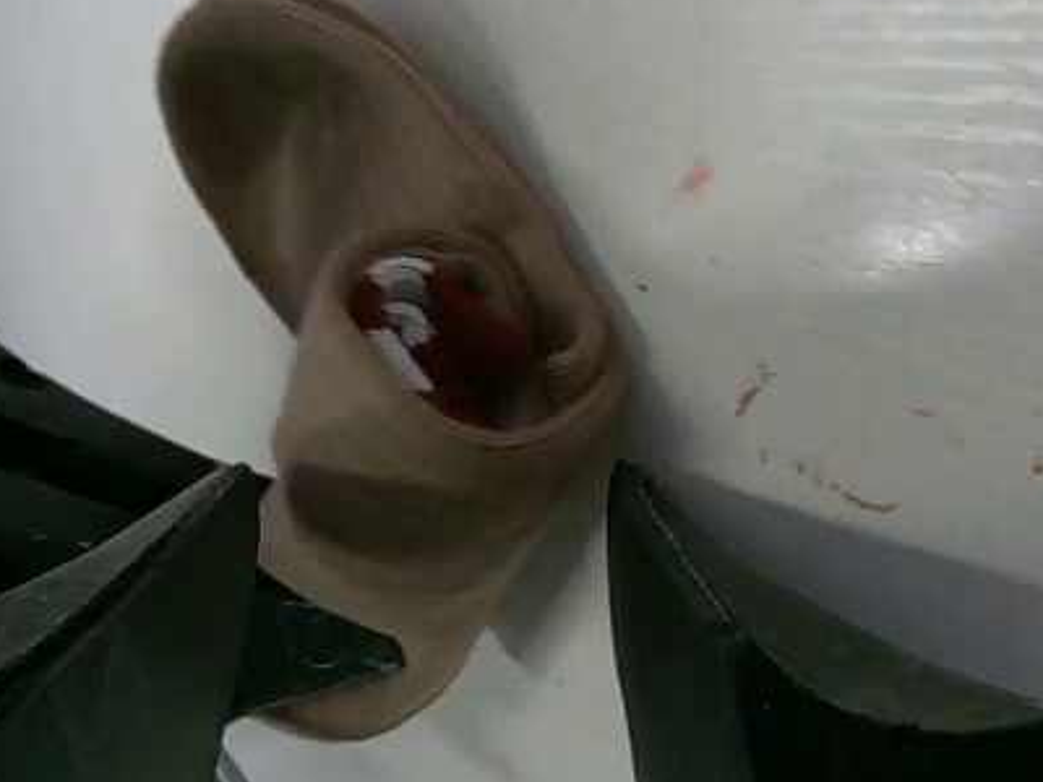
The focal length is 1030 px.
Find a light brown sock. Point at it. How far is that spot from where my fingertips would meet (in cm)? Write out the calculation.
Where the fingertips would meet: at (427, 497), depth: about 14.9 cm
Light brown sock: at (329, 160), depth: about 18.2 cm
Forward = object depth - fingertip depth = 18.2 - 14.9 = 3.3 cm
Right of the fingertips: about -1.9 cm
Down from the fingertips: about -5.6 cm
Total distance = sqrt(forward^2 + right^2 + down^2) = sqrt(3.3^2 + (-1.9)^2 + (-5.6)^2) = 6.8 cm
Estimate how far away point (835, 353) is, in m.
0.115
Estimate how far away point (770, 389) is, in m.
0.124
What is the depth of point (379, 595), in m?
0.163
